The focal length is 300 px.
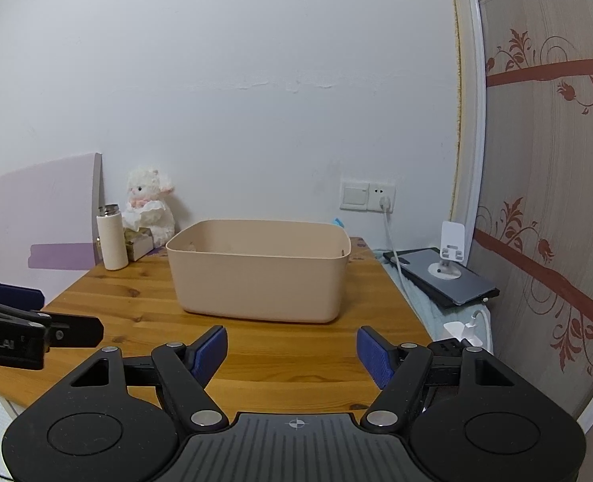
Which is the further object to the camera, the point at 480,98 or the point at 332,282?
the point at 480,98

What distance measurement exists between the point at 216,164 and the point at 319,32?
522 millimetres

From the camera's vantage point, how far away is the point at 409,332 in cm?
44.3

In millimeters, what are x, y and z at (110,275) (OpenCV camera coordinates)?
(-439, 75, 603)

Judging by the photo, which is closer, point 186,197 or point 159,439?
point 159,439

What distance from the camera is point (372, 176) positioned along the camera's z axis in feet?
2.917

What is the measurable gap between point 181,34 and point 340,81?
1.717ft

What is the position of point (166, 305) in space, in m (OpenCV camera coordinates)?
(-0.236, 0.115, 0.496)

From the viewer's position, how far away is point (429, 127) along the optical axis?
84.0cm

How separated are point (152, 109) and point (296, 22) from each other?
0.517 metres

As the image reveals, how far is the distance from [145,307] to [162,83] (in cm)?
69.1

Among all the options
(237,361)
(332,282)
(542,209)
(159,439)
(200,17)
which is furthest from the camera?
(200,17)

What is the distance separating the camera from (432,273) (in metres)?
0.760

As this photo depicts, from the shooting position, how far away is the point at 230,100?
2.630 ft

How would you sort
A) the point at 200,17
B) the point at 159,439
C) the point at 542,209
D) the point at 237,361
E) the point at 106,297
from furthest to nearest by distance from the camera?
the point at 200,17 → the point at 542,209 → the point at 106,297 → the point at 237,361 → the point at 159,439

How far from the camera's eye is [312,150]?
86.0 cm

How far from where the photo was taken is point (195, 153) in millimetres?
846

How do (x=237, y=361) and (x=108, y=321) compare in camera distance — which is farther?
(x=108, y=321)

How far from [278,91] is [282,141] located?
0.153 m

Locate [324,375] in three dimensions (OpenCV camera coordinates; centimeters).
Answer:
(3.6, 17.1, 35.3)

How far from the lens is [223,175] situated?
87.2cm

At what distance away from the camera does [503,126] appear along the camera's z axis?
68.6cm

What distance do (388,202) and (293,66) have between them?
514 millimetres
